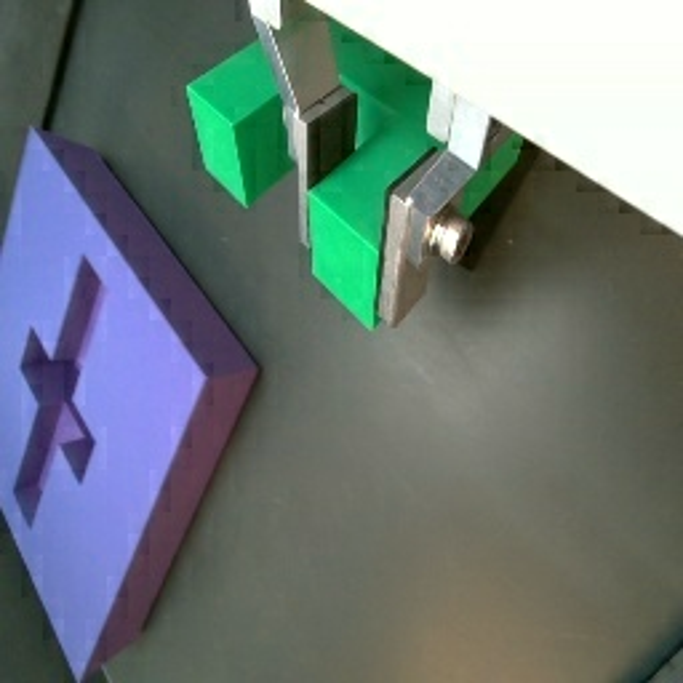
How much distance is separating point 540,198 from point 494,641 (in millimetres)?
175

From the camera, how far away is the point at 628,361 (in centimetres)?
19.0

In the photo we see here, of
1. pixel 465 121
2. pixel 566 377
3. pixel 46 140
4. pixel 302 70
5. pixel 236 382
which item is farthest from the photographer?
pixel 46 140

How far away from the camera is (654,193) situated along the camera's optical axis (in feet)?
0.204

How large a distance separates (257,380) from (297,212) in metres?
0.091

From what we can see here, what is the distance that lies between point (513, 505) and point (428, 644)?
8.1cm

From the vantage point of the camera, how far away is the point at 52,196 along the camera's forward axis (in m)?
0.312

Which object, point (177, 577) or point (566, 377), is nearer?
point (566, 377)

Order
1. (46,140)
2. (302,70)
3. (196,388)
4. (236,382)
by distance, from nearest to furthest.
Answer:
(302,70) < (196,388) < (236,382) < (46,140)

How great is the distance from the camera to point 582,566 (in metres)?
0.201

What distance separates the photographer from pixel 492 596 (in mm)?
221

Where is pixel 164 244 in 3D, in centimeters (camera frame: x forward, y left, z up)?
(32.5, 13.2, 5.9)

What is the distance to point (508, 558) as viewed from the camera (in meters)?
0.217

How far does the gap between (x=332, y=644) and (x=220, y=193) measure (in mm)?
245

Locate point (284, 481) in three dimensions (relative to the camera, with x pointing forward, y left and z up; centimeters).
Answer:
(28.4, 3.3, -7.0)

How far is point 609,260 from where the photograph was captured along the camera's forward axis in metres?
0.192

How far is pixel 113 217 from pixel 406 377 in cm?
22.9

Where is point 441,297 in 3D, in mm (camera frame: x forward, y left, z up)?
(230, -59, 19)

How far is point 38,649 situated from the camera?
0.386 metres

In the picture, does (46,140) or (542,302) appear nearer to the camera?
(542,302)

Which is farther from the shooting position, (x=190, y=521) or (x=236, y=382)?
(x=190, y=521)

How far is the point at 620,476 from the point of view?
19.3 cm

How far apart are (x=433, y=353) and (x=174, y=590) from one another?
260mm
